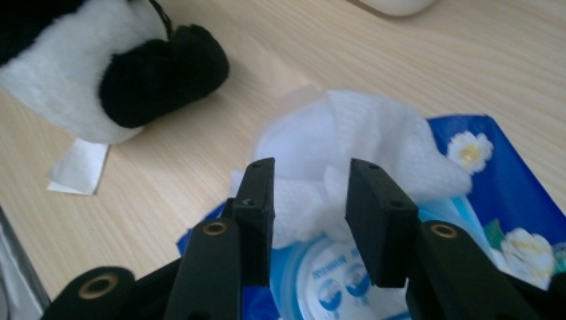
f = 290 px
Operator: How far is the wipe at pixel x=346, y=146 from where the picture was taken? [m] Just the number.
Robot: 0.123
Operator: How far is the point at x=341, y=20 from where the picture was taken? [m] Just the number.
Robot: 0.257
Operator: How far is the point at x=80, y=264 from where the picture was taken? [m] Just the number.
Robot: 0.217
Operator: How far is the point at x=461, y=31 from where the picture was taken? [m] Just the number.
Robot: 0.233
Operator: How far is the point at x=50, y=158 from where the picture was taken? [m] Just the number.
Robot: 0.256
